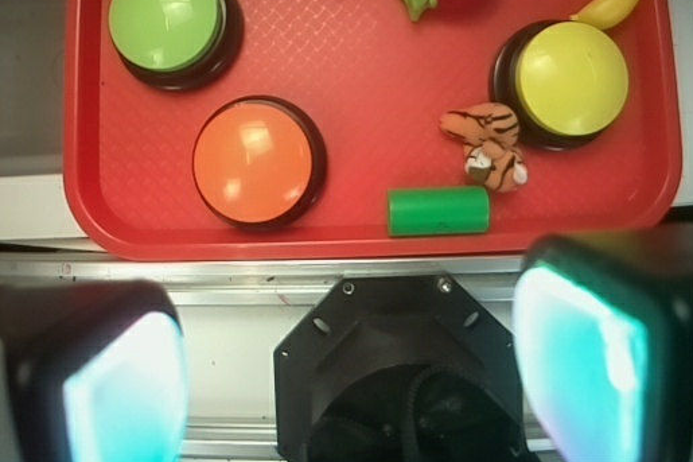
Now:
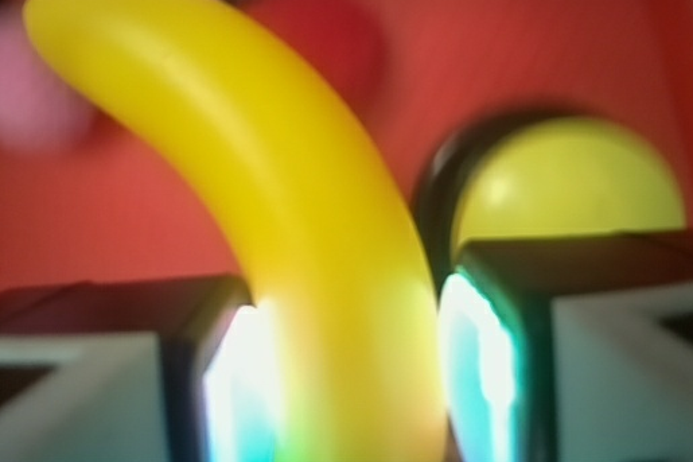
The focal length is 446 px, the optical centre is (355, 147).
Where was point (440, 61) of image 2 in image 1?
out of view
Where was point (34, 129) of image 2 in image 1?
out of view
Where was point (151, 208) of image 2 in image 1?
[357, 29]
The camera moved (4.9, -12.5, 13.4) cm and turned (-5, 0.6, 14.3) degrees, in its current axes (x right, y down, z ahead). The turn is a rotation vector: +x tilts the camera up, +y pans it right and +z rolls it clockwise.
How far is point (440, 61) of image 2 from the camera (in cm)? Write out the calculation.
In image 1: out of view, so can't triangulate
Depth ~ 15.8 cm
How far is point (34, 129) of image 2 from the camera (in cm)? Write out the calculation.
In image 1: out of view, so can't triangulate
Depth ~ 13.4 cm
